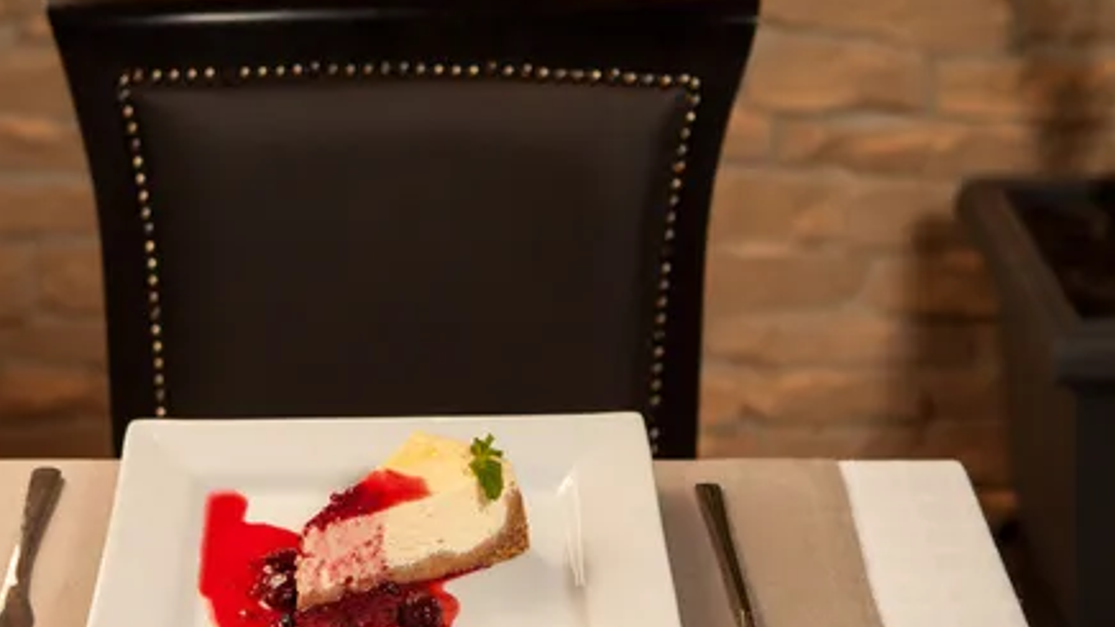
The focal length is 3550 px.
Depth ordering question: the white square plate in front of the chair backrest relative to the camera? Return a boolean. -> True
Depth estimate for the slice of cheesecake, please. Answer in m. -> 1.74
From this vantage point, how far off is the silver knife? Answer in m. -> 1.79
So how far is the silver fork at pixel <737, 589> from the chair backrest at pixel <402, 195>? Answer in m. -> 0.47
